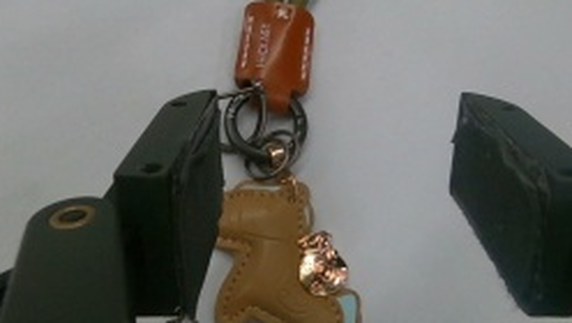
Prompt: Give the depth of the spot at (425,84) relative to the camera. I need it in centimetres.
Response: 18.8 cm.

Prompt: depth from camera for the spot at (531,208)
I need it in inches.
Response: 3.1 in.

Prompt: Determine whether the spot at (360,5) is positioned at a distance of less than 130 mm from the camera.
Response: No.

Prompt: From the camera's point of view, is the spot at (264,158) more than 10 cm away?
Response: Yes.

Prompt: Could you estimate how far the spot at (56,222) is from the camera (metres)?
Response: 0.076 m.

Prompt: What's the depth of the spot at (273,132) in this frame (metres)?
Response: 0.167 m.

